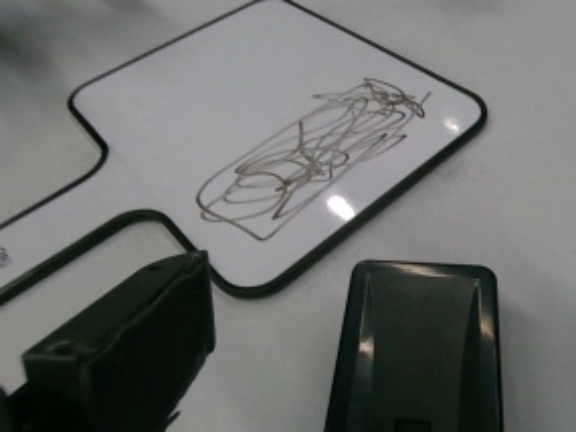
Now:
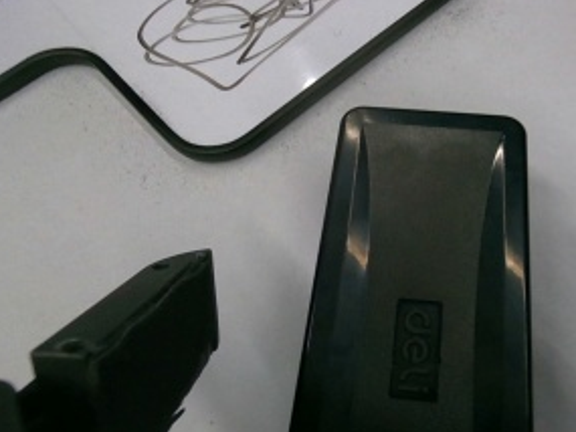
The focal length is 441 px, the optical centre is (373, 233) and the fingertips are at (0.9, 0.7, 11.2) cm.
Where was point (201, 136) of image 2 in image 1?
[241, 278]
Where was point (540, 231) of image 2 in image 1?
[519, 356]
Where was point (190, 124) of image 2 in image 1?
[234, 268]
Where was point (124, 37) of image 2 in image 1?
[186, 200]
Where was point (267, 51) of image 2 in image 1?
[296, 208]
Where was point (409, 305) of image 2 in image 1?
[404, 424]
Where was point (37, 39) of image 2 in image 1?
[120, 203]
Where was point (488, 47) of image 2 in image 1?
[472, 201]
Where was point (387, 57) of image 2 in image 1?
[390, 211]
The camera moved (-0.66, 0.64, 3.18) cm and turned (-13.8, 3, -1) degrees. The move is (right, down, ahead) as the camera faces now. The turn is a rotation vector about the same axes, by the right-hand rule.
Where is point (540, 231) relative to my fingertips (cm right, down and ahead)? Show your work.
In image 1: (519, 356)
Lens distortion: small
With the camera's turn undone = (519, 356) rotated by (13.8, -3, 1) degrees = (488, 248)
Shift in x = 488 - 540 = -52 px
Pixels from centre = 488 - 373 = 115 px
Depth = (focal length * move right - pixels from centre * move ahead) / shift = (441 * (-0.66) - 115 * 3.18) / (-52) = (-291.06 - 365.7) / (-52) = -656.76 / (-52) = 12.6 cm
Right of the camera = (x - centre x) * depth / focal length = (540 - 373) * 12.6 / 441 = 4.8 cm
Down from the camera = (y - centre y) * depth / focal length = (231 - 233) * 12.6 / 441 = -0.1 cm
Offset = (right, down, depth) - fingertips = (4.8, -0.1, 12.6) - (0.9, 0.7, 11.2) = (3.9, -0.8, 1.4) cm
Between the fingers? no
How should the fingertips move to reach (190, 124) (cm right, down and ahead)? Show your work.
In image 1: (234, 268)
Lens distortion: small
With the camera's turn undone = (234, 268) rotated by (13.8, -3, 1) degrees = (207, 158)
Shift in y = 158 - 124 = 34 px
Pixels from centre = 158 - 233 = -75 px
Depth = (focal length * move down - pixels from centre * move ahead) / shift = (441 * 0.64 - (-75) * 3.18) / 34 = (282.24 - (-238.5)) / 34 = 520.74 / 34 = 15.3 cm
Right of the camera = (x - centre x) * depth / focal length = (190 - 373) * 15.3 / 441 = -6.3 cm
Down from the camera = (y - centre y) * depth / focal length = (124 - 233) * 15.3 / 441 = -3.8 cm
Offset = (right, down, depth) - fingertips = (-6.3, -3.8, 15.3) - (0.9, 0.7, 11.2) = (-7.2, -4.5, 4.1) cm
Between the fingers? no
